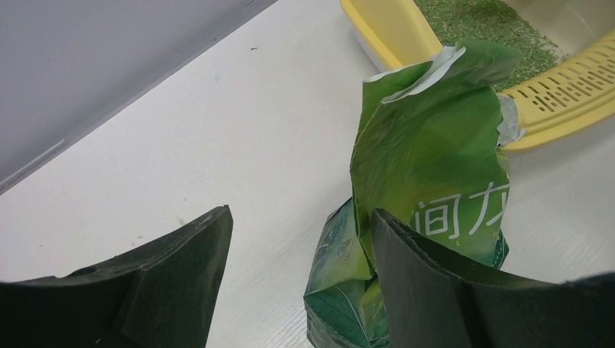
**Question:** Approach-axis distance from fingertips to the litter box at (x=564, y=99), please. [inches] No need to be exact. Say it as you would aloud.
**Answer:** Seven inches.

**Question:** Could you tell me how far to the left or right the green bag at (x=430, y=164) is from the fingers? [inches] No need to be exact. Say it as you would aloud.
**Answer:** Right three inches.

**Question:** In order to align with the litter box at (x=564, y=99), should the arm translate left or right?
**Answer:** Right.

